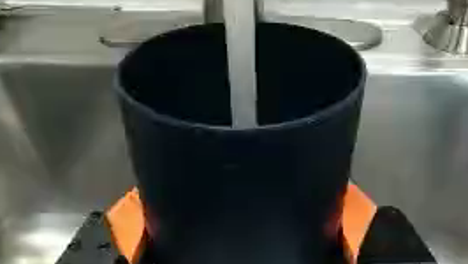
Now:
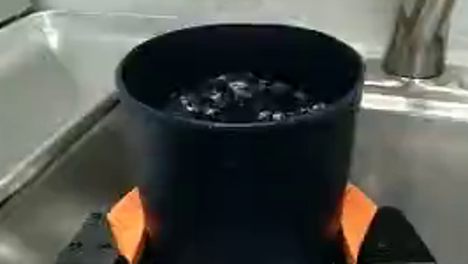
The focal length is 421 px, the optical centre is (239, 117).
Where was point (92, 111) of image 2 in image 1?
out of view
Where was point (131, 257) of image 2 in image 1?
on the gripper
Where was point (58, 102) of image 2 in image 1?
out of view
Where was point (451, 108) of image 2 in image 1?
hidden
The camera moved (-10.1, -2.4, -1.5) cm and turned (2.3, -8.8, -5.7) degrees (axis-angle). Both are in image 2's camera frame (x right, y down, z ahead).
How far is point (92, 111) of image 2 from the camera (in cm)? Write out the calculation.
In image 1: out of view, so can't triangulate
Depth by eye ~ 34.5 cm
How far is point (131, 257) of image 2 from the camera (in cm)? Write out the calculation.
In image 1: it moves with the camera, so can't triangulate
Depth by eye ~ 13.6 cm
